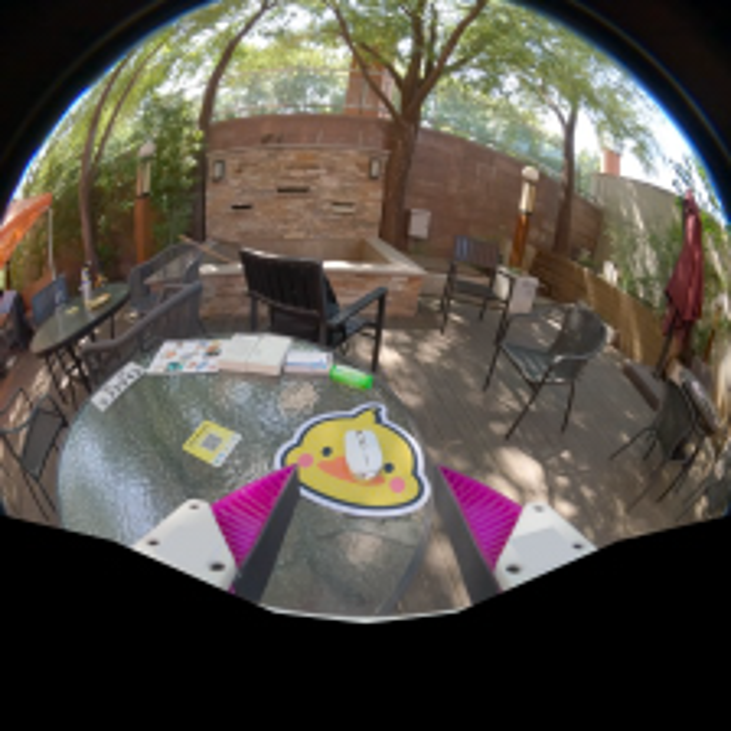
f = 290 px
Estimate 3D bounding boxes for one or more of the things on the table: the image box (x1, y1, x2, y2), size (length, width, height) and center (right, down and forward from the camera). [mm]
1. yellow duck mouse pad: [274, 405, 431, 516], [231, 220, 29], [-14, 146, 434] mm

